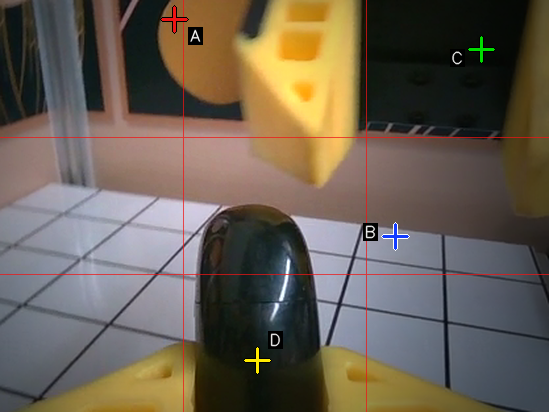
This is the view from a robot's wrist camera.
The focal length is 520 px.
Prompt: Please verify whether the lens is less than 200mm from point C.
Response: Yes.

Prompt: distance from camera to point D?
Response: 75mm.

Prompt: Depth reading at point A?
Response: 732mm.

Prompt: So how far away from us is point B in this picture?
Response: 667mm.

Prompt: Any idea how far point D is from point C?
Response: 129mm.

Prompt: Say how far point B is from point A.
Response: 432mm.

